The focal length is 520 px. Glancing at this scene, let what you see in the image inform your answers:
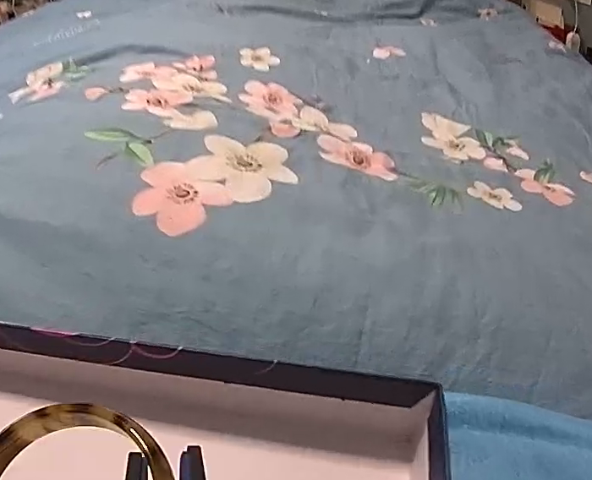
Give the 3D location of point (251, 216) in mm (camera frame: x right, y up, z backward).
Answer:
(-34, 18, -399)

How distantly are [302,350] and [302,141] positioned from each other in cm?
25.8

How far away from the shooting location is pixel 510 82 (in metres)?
0.87

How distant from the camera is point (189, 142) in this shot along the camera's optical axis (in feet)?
1.53

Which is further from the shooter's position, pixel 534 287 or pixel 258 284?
pixel 534 287

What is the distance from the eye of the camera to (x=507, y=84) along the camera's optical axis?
85.5 cm

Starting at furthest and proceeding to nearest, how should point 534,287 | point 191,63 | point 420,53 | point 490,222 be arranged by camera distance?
1. point 420,53
2. point 191,63
3. point 490,222
4. point 534,287

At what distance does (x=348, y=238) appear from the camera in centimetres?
39.1

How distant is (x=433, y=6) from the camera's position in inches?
54.55

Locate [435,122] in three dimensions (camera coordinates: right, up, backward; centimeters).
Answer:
(19.7, 16.3, -68.8)

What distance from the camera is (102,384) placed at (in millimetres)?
180

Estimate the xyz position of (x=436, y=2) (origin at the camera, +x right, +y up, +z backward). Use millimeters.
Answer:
(453, 713, -1406)

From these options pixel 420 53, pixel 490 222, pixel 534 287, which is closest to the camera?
pixel 534 287

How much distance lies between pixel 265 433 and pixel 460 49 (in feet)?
3.28

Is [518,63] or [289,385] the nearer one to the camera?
[289,385]

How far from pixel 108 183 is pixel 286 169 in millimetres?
154

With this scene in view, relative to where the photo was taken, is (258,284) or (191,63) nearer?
(258,284)

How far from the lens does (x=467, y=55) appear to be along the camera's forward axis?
3.153 feet

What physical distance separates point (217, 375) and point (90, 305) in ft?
0.67

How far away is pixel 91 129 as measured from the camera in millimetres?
472

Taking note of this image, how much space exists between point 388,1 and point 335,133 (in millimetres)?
961

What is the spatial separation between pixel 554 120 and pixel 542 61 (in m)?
0.35

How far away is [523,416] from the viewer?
0.18 metres
